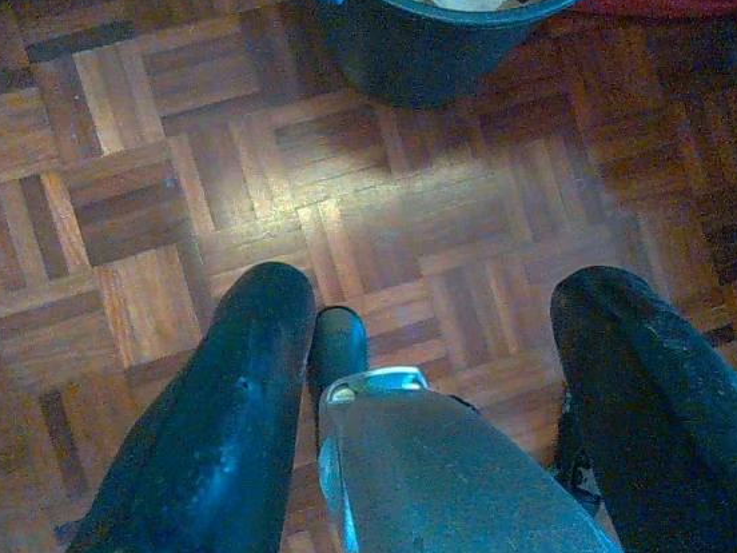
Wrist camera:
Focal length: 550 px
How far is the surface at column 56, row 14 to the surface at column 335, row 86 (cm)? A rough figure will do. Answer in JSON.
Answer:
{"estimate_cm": 33}
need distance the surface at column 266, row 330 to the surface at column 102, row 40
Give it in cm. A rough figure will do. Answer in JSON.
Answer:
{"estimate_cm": 70}
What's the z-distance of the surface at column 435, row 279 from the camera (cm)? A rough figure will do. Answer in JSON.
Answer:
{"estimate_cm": 65}
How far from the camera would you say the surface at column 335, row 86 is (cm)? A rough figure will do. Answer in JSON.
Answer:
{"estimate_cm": 65}
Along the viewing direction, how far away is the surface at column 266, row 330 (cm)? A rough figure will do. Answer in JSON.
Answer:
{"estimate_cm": 8}
